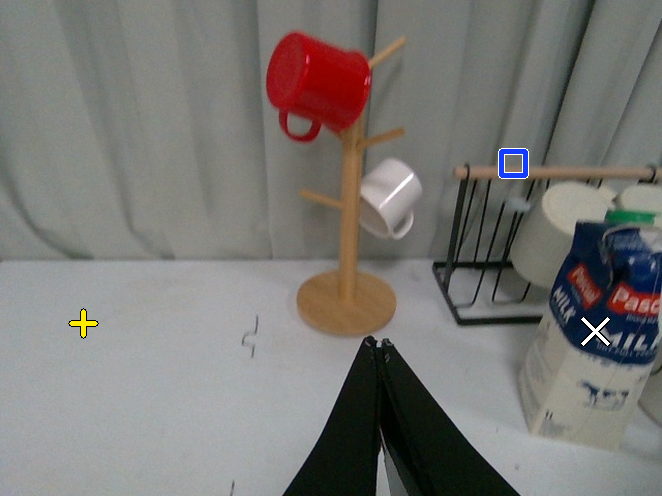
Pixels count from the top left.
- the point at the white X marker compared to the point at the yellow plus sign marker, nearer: point at the white X marker
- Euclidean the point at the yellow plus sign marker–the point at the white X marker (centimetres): 52.3
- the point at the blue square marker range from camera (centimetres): 52.5
